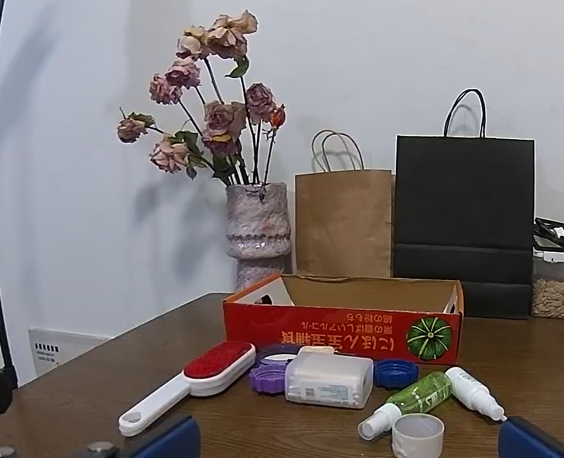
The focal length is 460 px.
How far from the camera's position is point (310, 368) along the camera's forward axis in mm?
464

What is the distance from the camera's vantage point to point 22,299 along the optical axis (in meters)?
1.369

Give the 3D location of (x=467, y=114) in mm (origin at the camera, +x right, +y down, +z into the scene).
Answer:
(364, -244, 858)

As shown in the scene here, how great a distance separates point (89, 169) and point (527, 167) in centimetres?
108.2

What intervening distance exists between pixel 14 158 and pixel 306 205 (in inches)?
40.82

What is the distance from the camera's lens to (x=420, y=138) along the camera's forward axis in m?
0.799

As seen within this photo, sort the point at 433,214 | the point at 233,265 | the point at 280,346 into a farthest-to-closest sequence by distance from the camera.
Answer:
the point at 233,265 → the point at 433,214 → the point at 280,346

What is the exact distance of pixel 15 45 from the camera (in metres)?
1.306

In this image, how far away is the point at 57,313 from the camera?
1309 mm

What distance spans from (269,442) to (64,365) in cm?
38.7

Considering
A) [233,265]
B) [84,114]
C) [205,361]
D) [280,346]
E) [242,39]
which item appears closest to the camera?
[205,361]

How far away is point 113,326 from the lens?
1226mm

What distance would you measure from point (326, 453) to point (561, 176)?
0.748 meters

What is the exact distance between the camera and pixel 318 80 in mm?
961

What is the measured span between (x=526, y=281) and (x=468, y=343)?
0.663 ft

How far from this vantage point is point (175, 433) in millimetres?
111

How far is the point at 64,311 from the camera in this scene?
4.246ft

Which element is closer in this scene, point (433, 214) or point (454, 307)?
point (454, 307)

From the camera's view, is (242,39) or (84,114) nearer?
(242,39)

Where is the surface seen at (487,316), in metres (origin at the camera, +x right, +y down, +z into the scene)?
(0.369, 0.151, 0.752)

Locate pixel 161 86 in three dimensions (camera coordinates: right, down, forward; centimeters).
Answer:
(-24.9, -29.5, 88.4)

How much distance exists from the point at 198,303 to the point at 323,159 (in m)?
0.402

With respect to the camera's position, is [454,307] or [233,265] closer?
[454,307]
